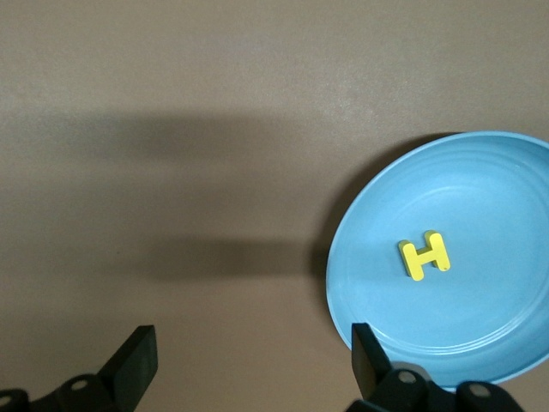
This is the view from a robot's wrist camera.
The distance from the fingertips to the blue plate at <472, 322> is 19.6 centimetres.
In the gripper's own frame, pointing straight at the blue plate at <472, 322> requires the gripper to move down.
